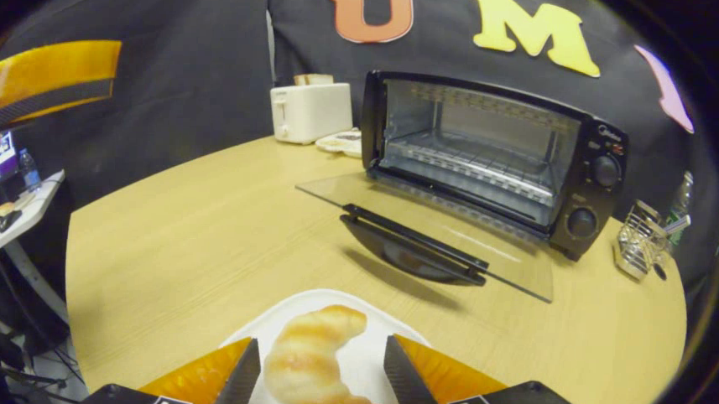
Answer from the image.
distance from camera to the spot at <233, 222>? In cm, please. Tell me briefly.
30.6 centimetres from the camera.
Say which is nearer to the lens: the spot at <310, 149> or the spot at <469, 398>. Tell me briefly.
Looks like the spot at <469, 398>.
Which lies at a shorter distance from the camera: the spot at <299, 339> or the spot at <354, 284>? Answer in a sentence.
The spot at <299, 339> is nearer the lens.
Could you check which is nearer to the camera, the spot at <161, 343> or the spot at <471, 117>? Answer in a sentence.
The nearer one is the spot at <161, 343>.
Taking depth into account, what's the distance between the spot at <469, 398> and the spot at <310, 149>? In cm, please. Tell me briefly.
Just about 57.4 centimetres.
